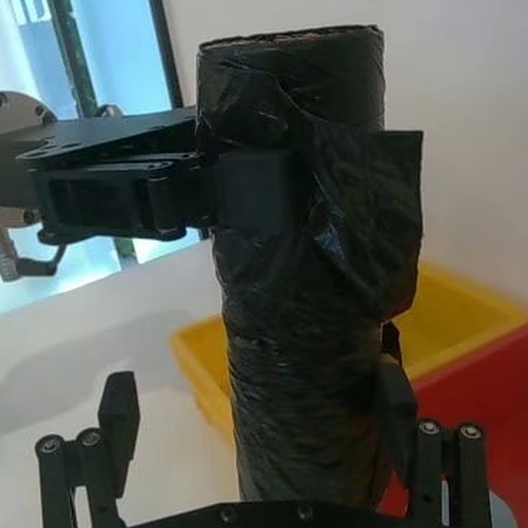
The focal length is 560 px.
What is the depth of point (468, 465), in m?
0.137
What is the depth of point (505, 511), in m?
0.256
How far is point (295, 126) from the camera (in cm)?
12.6
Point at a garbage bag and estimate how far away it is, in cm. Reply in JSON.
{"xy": [311, 279], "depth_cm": 13.8}
